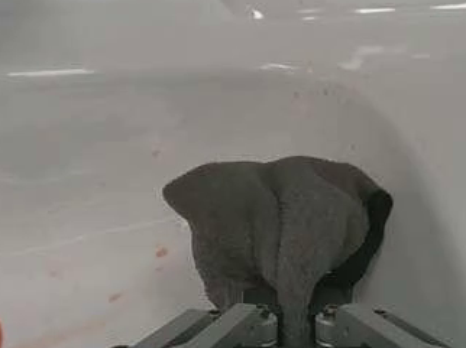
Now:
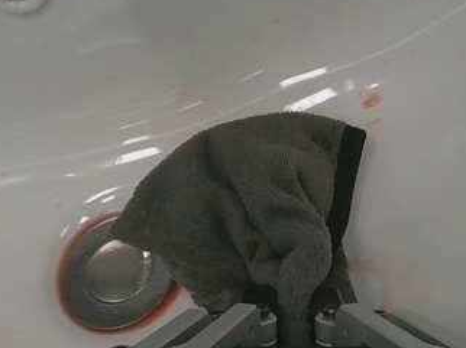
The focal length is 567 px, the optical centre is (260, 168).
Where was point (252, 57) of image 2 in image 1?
[82, 206]
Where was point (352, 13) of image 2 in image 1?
[158, 187]
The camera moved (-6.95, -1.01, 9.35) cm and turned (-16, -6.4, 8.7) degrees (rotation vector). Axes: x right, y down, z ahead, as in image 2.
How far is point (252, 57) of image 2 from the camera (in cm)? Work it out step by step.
Match in image 1: (82, 206)
Lens distortion: small
Corrected for the turn = (82, 206) rotated by (16, 6.4, -8.7) degrees = (143, 69)
Shift in x = 143 - 252 = -109 px
Pixels from centre = 143 - 260 = -117 px
Depth = (focal length × move right - pixels from centre × move ahead) / shift = (567 × (-6.95) - (-117) × 9.35) / (-109) = (-3940.65 - (-1093.95)) / (-109) = -2846.7 / (-109) = 26.1 cm
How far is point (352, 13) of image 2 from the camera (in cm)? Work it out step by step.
Match in image 1: (158, 187)
Lens distortion: small
Corrected for the turn = (158, 187) rotated by (16, 6.4, -8.7) degrees = (213, 38)
Shift in x = 213 - 352 = -139 px
Pixels from centre = 213 - 260 = -47 px
Depth = (focal length × move right - pixels from centre × move ahead) / shift = (567 × (-6.95) - (-47) × 9.35) / (-139) = (-3940.65 - (-439.45)) / (-139) = -3501.2 / (-139) = 25.2 cm
